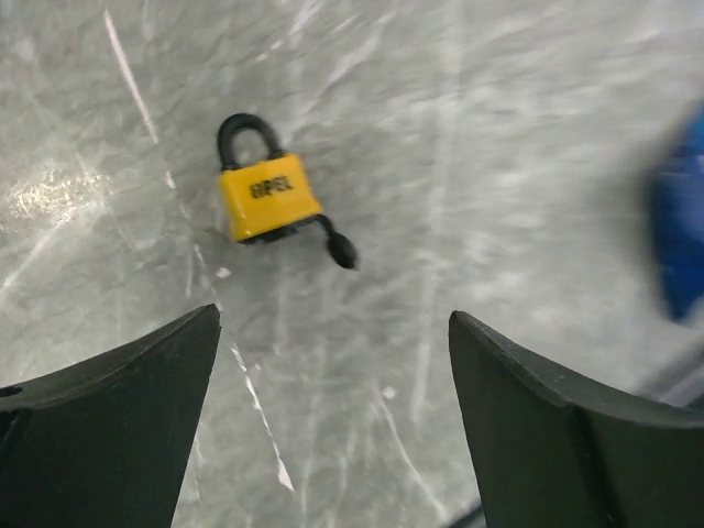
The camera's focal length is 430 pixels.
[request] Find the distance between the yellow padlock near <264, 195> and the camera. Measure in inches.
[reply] 8.7 in
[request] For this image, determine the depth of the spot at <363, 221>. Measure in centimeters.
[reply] 27.6 cm
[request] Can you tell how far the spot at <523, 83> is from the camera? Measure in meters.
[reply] 0.313 m
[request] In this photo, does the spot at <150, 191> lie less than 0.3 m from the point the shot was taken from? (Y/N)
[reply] Y
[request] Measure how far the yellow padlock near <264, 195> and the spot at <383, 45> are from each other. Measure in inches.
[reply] 5.0 in
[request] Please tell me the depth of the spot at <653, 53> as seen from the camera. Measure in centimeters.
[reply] 36.6 cm
